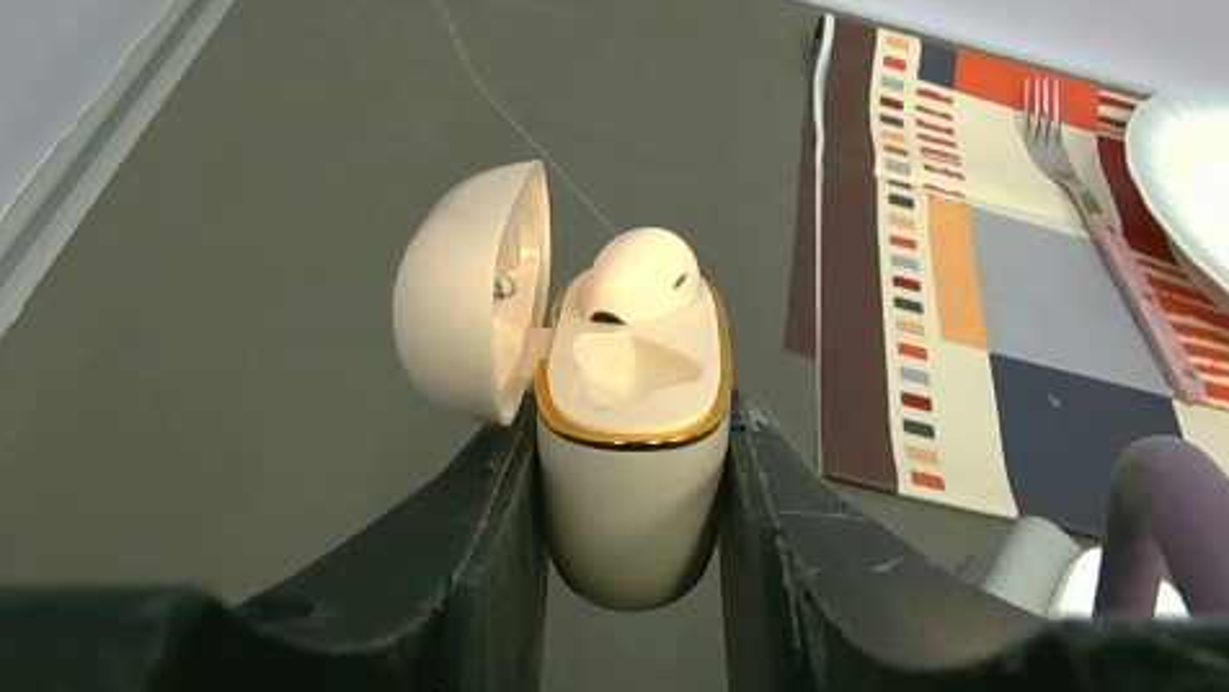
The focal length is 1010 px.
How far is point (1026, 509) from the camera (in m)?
0.411
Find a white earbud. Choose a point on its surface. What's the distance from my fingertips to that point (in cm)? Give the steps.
Where the fingertips would meet: pixel (634, 418), depth ≈ 14.9 cm
White earbud: pixel (646, 274), depth ≈ 13.3 cm
Ahead = object depth - fingertip depth = 13.3 - 14.9 = -1.6 cm
Right of the fingertips ≈ 0.2 cm
Down from the fingertips ≈ -2.1 cm
Distance = √(ahead² + right² + down²) = √((-1.6)² + 0.2² + (-2.1)²) = 2.6 cm
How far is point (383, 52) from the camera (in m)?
0.515
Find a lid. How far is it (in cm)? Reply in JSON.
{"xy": [468, 311], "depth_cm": 11.3}
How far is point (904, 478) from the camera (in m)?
0.409
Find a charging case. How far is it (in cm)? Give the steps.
Position in the image: (628, 396)
Edge pixels: (452, 189), (713, 532)
Size in the image = √((713 - 452)² + (532 - 189)²) = 431 px
True size ≈ 5.3 cm
Depth = focal length × true size / size in the image = 1010 × 5.3 / 431 = 12.4 cm
